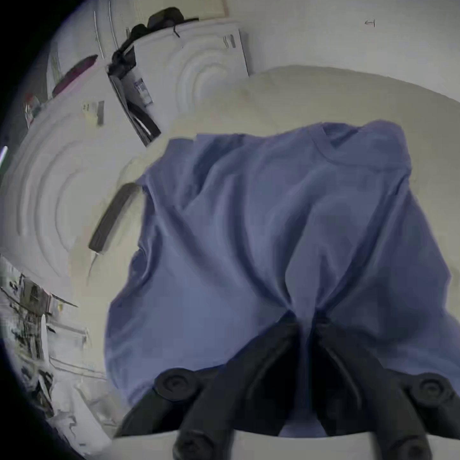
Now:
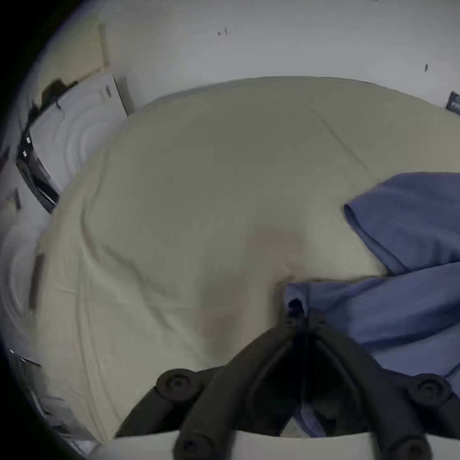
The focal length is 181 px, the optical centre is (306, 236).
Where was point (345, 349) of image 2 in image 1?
on the gripper
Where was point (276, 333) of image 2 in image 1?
on the gripper
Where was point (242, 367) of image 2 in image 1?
on the gripper
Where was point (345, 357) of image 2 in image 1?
on the gripper
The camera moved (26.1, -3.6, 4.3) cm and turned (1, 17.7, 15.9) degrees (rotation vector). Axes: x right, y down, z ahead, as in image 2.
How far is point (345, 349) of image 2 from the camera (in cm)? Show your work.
In image 1: it moves with the camera, so can't triangulate
Depth by eye ≈ 6.8 cm
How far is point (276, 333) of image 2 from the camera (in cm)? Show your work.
In image 1: it moves with the camera, so can't triangulate
Depth by eye ≈ 8.3 cm
